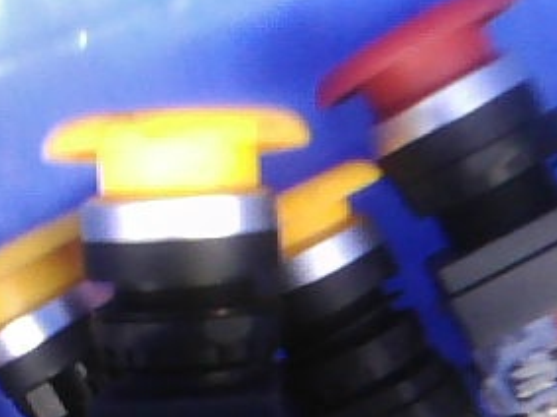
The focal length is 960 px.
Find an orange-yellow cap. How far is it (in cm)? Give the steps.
Pixel: (184, 150)
Endpoints: (174, 108), (179, 192)
Size in the image = √((179 - 174)² + (192 - 108)²) = 84 px
True size ≈ 1.1 cm
Depth = focal length × true size / size in the image = 960 × 1.1 / 84 = 12.6 cm
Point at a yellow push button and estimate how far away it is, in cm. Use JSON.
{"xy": [22, 276], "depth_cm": 16.5}
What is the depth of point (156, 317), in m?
0.133
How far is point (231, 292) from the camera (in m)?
0.134
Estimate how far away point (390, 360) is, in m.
0.162
